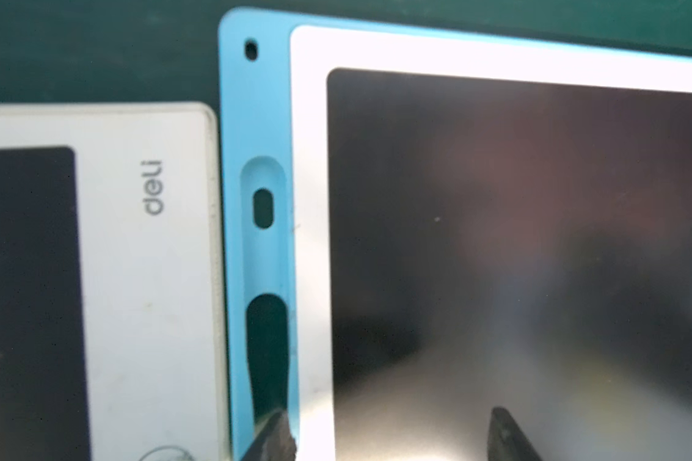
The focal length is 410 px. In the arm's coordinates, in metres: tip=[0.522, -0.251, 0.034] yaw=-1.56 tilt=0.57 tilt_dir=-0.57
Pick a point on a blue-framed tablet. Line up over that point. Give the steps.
Blue-framed tablet: pixel (581, 236)
Going straight down, the gripper lands at: (371, 379)
Gap right in the image ≈ 0.069 m
Gap up in the image ≈ 0.032 m
Image right, in the arm's axes = (cos(yaw), sin(yaw)) = (cos(-1.56), sin(-1.56)) = (0.011, -1.000)
Image up, in the arm's axes = (-sin(yaw), cos(yaw)) = (1.000, 0.011)
Move = gap right * image right + gap up * image up = 0.069 * (0.011, -1.000) + 0.032 * (1.000, 0.011) = (0.033, -0.069) m
Goal = tip + move = (0.522, -0.251) + (0.033, -0.069) = (0.555, -0.320) m
Length of the move = sqrt(0.033^2 + (-0.069)^2) = 0.076 m
Already lined up (within 0.02 m)? 0.076 >= 0.02, so no
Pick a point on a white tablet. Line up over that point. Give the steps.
White tablet: pixel (19, 315)
Going straight down, the gripper lands at: (371, 379)
Gap right in the image ≈ -0.077 m
Gap up in the image ≈ 0.024 m
Image right, in the arm's axes = (cos(yaw), sin(yaw)) = (cos(-1.56), sin(-1.56)) = (0.011, -1.000)
Image up, in the arm's axes = (-sin(yaw), cos(yaw)) = (1.000, 0.011)
Move = gap right * image right + gap up * image up = -0.077 * (0.011, -1.000) + 0.024 * (1.000, 0.011) = (0.023, 0.077) m
Goal = tip + move = (0.522, -0.251) + (0.023, 0.077) = (0.545, -0.174) m
Length of the move = sqrt(0.023^2 + 0.077^2) = 0.080 m
Already lined up (within 0.02 m)? 0.080 >= 0.02, so no
